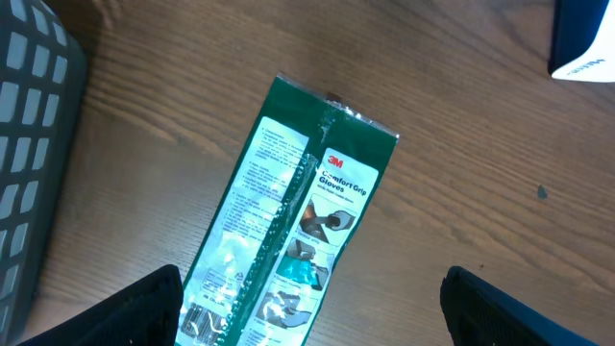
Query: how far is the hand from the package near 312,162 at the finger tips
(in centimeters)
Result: About 21.5 centimeters
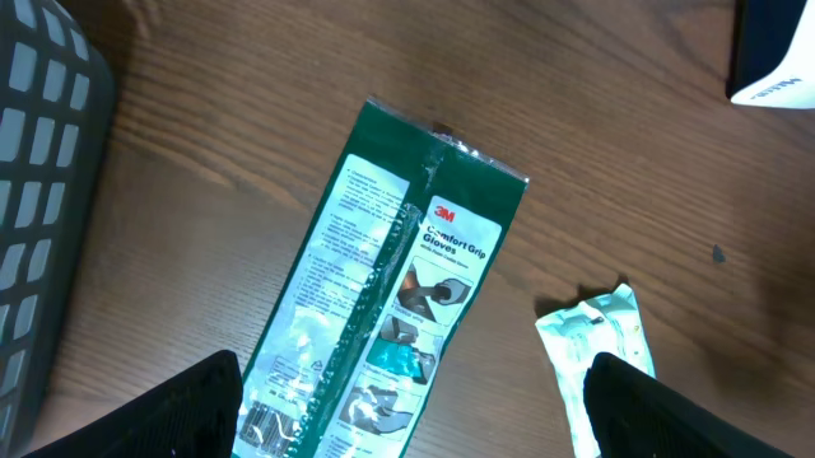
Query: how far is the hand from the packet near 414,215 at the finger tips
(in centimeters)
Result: About 21.6 centimeters
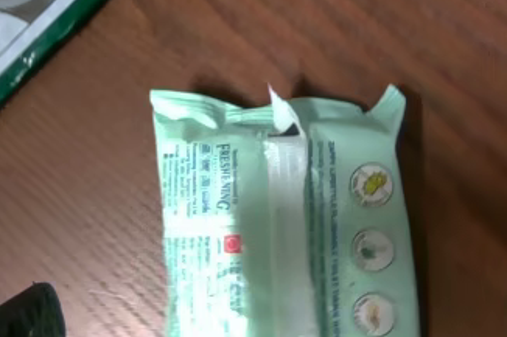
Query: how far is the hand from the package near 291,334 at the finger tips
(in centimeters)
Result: About 5.1 centimeters
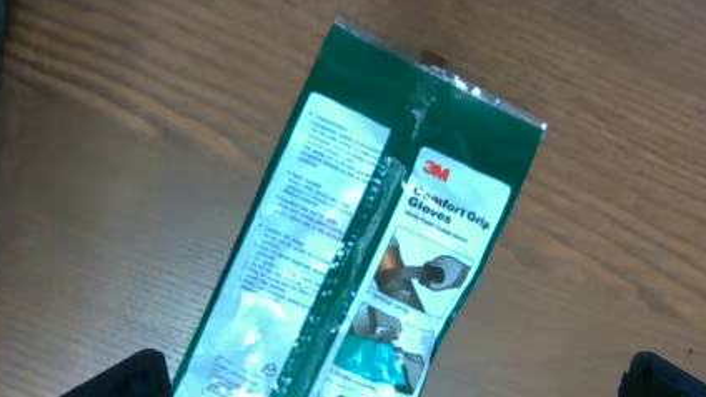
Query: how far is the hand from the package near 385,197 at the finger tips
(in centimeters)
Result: About 21.3 centimeters
